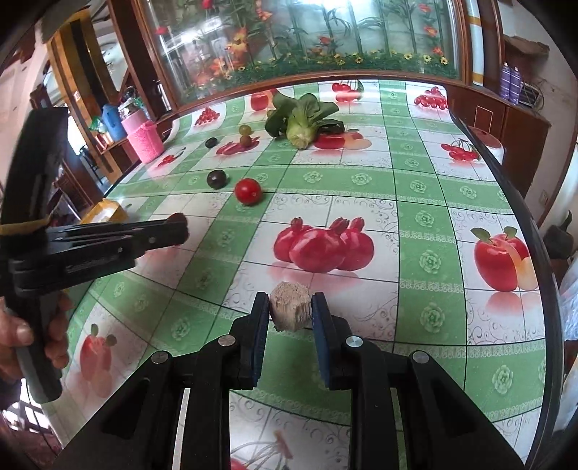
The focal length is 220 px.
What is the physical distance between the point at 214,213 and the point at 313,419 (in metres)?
0.230

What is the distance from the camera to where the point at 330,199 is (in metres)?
0.225

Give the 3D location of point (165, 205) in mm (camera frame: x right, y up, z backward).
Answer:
(-183, 54, -298)

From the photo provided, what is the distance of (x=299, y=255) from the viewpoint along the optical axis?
0.188 meters

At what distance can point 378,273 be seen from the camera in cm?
16.0

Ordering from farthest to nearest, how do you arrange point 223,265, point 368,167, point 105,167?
point 105,167, point 368,167, point 223,265

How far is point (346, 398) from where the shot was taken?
4.26 inches

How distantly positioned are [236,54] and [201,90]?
35.5cm

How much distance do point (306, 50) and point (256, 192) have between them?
45.83 inches

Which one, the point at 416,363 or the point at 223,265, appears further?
the point at 223,265

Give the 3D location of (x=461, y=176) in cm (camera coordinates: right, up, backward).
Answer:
(21.8, 8.1, -20.6)

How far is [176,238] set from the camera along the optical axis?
0.164m

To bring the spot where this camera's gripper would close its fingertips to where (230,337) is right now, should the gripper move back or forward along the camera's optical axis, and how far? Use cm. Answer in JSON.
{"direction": "back", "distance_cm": 5.1}

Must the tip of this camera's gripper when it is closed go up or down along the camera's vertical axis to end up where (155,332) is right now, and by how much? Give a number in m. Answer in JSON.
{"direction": "down", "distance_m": 0.047}

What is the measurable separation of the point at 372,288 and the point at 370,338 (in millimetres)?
39

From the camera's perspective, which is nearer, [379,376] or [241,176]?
[379,376]

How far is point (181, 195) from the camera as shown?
0.305m

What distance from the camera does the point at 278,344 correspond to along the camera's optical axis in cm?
14.2

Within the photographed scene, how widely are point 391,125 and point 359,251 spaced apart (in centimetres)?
28.5

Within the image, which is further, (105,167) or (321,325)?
(105,167)

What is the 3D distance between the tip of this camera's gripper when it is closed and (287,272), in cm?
5.2

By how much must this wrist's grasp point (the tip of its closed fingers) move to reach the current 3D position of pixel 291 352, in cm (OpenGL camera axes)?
(0.2, -3.9, -0.7)

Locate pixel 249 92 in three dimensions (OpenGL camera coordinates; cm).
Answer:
(-21.0, 82.9, -102.1)

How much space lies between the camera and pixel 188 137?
51.7 centimetres

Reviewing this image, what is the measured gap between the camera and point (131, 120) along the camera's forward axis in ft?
1.283

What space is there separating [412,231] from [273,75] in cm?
123.4

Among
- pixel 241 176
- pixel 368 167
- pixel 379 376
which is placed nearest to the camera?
pixel 379 376
